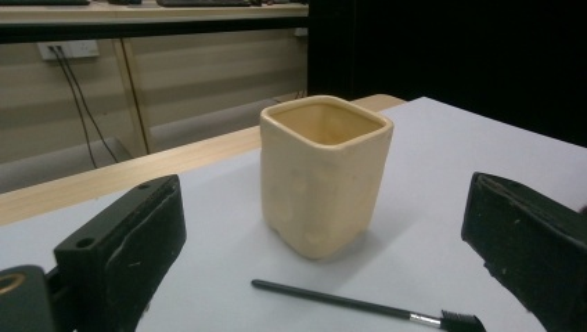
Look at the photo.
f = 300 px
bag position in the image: Not found
point column 8, row 186 depth value (inches): 39.7
distance to point column 324, row 28 minus distance to the thin brush seen at column 360, row 305 (inches): 43.0
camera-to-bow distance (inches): Bow not visible
pixel of the cup: column 323, row 173
